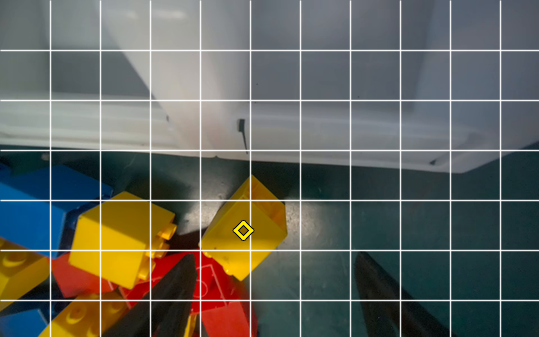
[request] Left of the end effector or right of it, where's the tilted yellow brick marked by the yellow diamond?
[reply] Left, that's it.
